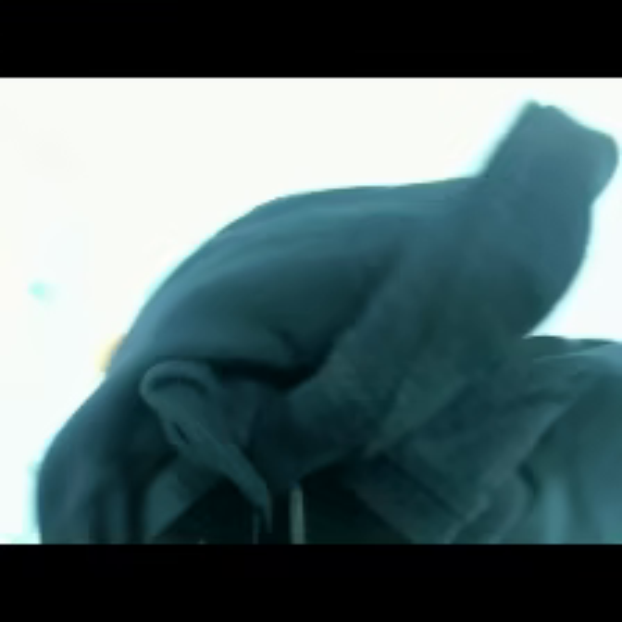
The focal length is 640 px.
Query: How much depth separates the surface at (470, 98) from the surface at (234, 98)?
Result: ~0.093 m
